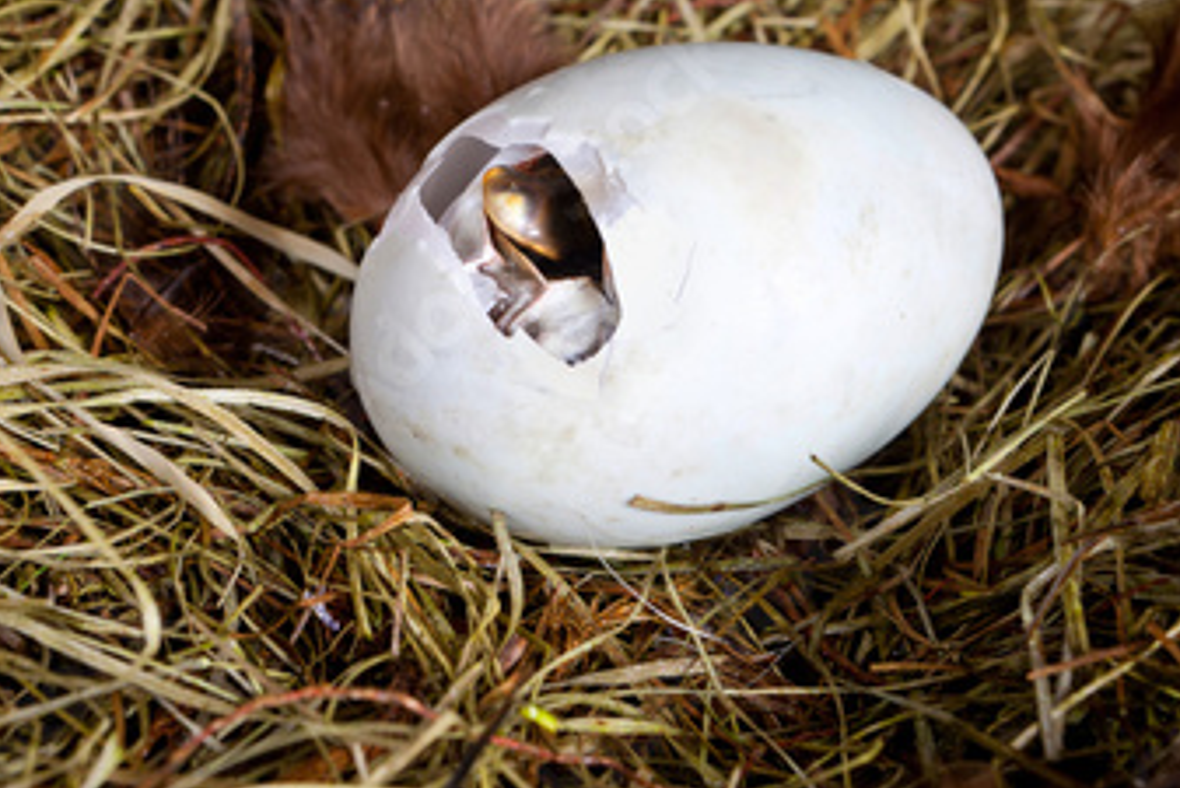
Q1. how wide the white egg at 670,288 is? Tell me briefly.
A1. Around 4.2 centimetres, I'd say.

Q2. For this photo, is the white egg at 670,288 or the brown feather at 390,33 closer to the camera? Tell me briefly.
A2. The nearer one is the white egg.

Q3. Please determine how far apart the brown feather at 390,33 and the hole in eggshell at 526,243 are. Tell me briefly.
A3. The distance is about 3.5 centimetres.

Q4. camera to the hole in eggshell at 526,243 distance pls
Tell me briefly.
A4. Around 14.6 centimetres.

